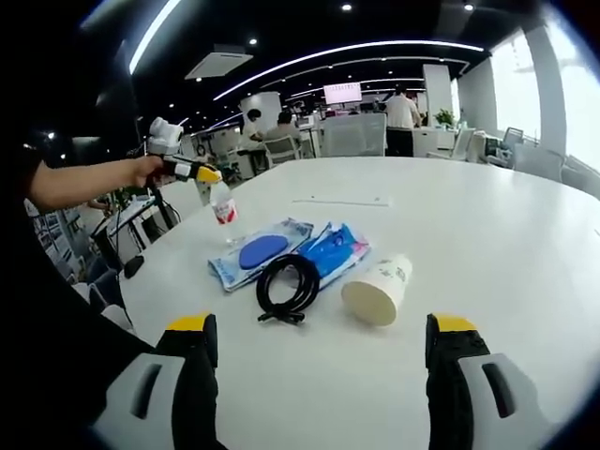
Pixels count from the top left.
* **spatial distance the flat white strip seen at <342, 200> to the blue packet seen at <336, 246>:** 25 cm
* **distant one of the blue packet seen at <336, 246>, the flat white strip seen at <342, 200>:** the flat white strip
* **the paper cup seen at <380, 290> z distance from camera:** 19 cm
